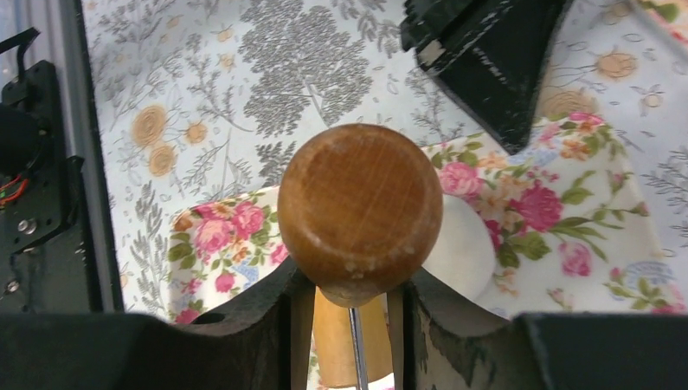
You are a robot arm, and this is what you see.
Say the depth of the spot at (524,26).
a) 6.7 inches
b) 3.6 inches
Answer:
a) 6.7 inches
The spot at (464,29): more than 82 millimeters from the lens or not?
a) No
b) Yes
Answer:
b) Yes
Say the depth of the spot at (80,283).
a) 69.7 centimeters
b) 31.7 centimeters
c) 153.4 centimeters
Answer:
b) 31.7 centimeters
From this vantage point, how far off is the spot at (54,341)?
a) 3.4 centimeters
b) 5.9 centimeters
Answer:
a) 3.4 centimeters
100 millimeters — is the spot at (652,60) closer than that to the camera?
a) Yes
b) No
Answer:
b) No
